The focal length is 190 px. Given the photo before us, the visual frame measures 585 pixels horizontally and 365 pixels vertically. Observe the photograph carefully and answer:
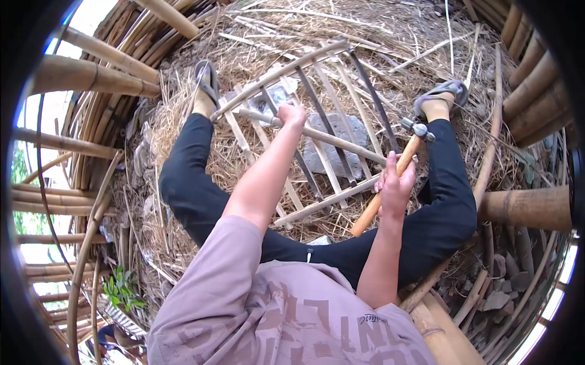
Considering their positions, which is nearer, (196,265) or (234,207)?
(196,265)

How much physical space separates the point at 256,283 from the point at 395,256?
0.870ft

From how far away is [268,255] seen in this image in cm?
42.0

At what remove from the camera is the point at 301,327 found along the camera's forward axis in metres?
0.21

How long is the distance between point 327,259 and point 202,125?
1.959 feet

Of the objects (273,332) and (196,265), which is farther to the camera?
(196,265)

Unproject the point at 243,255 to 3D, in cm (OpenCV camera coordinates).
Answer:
(-7.2, 9.0, 23.1)

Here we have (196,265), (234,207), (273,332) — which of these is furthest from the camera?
(234,207)

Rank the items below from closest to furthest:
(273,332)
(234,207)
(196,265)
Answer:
(273,332)
(196,265)
(234,207)

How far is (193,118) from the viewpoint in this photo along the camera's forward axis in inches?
22.78

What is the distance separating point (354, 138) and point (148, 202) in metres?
1.09

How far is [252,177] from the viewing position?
0.32 m

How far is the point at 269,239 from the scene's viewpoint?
18.23 inches

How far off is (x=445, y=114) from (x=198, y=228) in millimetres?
804

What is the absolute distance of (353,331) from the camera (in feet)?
0.72

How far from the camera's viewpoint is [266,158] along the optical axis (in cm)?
35.4

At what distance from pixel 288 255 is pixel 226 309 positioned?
278mm

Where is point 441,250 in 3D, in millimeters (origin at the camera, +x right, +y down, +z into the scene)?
(319, 137, 306)

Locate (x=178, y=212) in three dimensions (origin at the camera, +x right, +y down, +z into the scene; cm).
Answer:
(-28.0, 5.5, 37.3)

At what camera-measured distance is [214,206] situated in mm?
417

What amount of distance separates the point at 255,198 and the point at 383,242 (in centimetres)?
25.2

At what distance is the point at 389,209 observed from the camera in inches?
11.90
